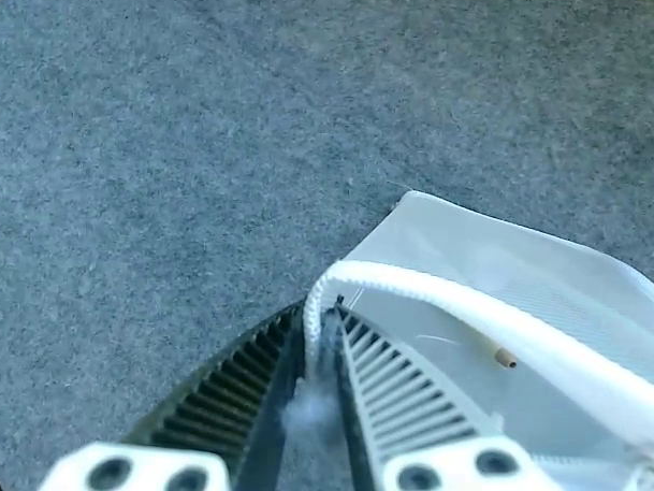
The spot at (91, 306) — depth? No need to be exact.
12 inches
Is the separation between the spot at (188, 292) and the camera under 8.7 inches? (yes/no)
No
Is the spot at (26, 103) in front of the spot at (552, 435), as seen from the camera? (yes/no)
No
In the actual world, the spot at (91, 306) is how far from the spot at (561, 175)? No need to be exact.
12 inches
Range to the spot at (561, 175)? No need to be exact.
12 inches
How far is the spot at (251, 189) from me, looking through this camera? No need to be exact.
13 inches
